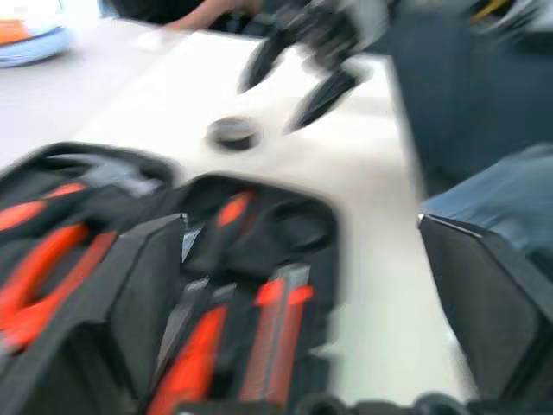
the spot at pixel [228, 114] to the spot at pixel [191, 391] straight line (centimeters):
34.9
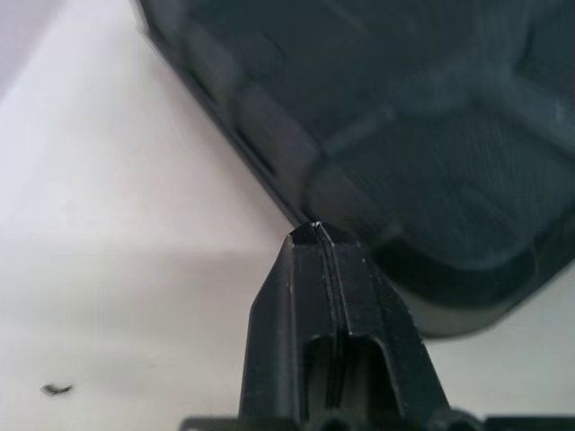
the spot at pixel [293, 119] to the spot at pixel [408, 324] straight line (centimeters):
6.2
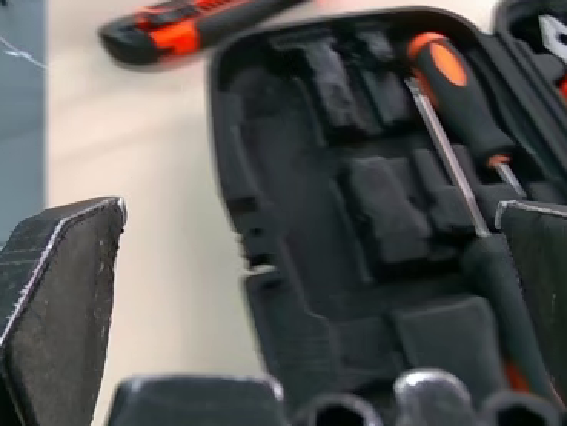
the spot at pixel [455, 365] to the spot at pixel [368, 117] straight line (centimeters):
12.4
